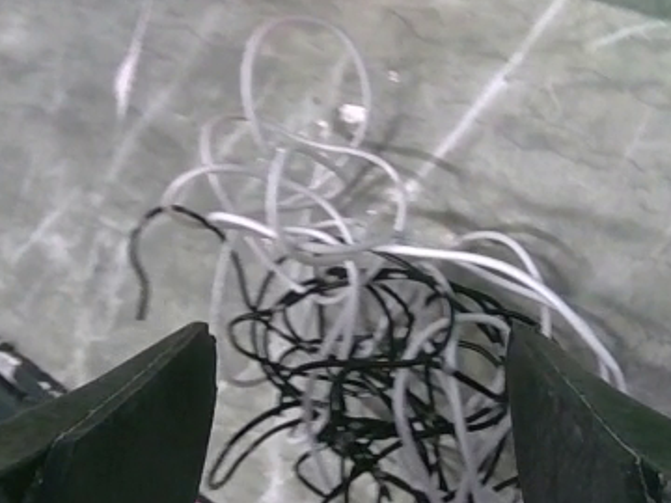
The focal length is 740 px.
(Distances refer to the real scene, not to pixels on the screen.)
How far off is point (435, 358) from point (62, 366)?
0.538 ft

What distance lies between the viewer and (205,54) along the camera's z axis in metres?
0.22

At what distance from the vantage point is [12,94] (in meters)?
0.28

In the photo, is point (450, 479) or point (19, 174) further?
point (19, 174)

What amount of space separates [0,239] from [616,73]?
0.761 ft

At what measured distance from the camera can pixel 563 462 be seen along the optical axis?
99 millimetres

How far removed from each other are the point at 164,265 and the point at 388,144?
9.1cm

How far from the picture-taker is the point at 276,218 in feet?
0.66

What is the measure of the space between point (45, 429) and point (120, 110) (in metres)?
0.17

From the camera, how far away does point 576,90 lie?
0.16 metres

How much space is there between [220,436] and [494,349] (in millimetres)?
100

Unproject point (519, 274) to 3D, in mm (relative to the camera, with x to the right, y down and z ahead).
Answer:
(44, 6, 173)

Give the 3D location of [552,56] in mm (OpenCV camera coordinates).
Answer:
(50, -45, 166)

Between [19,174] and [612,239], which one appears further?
[19,174]

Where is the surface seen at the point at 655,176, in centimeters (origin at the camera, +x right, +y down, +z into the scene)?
(7.0, -1.7, 15.6)

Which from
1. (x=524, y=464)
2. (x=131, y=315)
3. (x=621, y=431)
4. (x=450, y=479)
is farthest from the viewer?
(x=131, y=315)

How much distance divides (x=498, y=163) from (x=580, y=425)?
9.6 cm

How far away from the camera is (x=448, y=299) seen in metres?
0.18

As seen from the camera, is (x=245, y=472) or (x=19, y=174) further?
(x=19, y=174)

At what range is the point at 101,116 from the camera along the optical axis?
0.821ft

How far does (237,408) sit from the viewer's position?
9.07 inches

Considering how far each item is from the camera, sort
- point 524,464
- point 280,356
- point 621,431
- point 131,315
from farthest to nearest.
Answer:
point 131,315 → point 280,356 → point 524,464 → point 621,431

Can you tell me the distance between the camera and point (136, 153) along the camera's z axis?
9.57 inches
